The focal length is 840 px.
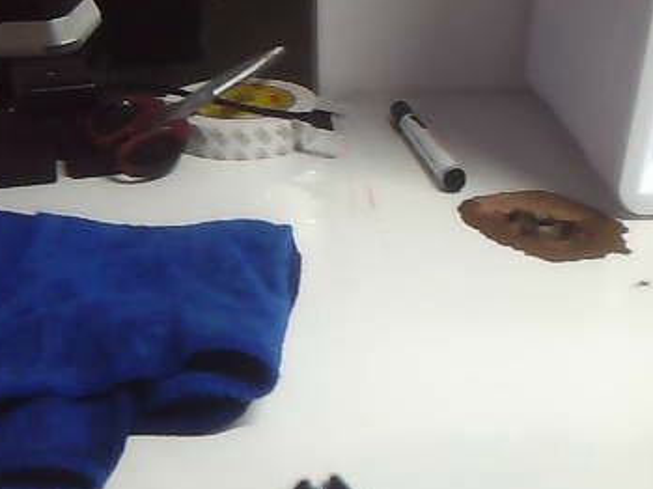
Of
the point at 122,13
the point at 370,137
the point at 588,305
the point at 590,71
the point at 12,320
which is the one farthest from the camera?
the point at 122,13

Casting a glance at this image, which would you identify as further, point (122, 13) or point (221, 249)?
point (122, 13)

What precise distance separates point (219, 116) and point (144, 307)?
0.296 meters

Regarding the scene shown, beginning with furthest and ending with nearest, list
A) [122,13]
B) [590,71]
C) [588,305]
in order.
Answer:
[122,13], [590,71], [588,305]

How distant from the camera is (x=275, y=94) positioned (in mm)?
675

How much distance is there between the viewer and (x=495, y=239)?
1.668ft

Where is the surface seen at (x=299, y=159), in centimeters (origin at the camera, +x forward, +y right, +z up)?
(62.6, -2.0, 6.2)

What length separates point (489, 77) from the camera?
76.2 centimetres

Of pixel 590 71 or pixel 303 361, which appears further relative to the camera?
pixel 590 71

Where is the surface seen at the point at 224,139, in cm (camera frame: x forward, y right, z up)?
(62.5, -7.5, 7.7)

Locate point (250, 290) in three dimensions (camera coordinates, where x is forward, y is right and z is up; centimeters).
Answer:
(40.5, -3.6, -2.2)

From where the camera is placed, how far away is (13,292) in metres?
0.423

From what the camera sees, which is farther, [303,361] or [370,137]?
[370,137]

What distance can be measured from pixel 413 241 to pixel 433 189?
7.8cm

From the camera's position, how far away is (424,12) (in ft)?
2.425

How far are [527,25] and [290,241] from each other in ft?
1.280

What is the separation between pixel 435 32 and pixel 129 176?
1.005 ft

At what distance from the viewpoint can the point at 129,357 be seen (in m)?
0.357

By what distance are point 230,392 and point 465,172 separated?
311mm

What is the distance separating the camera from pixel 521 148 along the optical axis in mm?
636

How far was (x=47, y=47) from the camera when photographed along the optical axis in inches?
98.24

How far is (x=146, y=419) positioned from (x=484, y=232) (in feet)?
0.819

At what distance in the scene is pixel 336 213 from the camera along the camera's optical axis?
54.5cm
